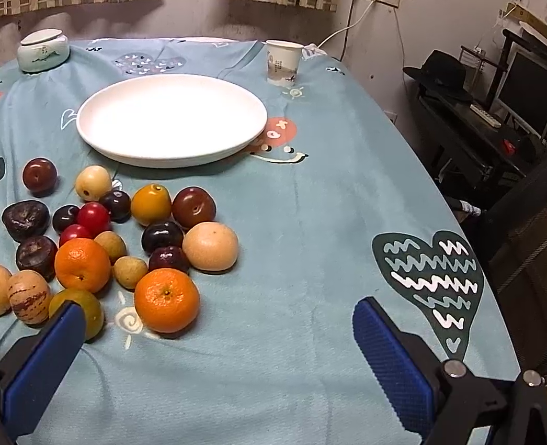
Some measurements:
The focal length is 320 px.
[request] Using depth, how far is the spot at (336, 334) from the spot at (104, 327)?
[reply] 0.175 m
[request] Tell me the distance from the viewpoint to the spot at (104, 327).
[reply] 0.203 m
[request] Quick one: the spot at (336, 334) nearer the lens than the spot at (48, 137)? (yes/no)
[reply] yes
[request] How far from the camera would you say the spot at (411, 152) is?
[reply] 0.474 m
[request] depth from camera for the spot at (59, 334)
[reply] 0.079 m
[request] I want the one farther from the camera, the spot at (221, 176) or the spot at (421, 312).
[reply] the spot at (221, 176)
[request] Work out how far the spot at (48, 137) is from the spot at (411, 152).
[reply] 0.547 m
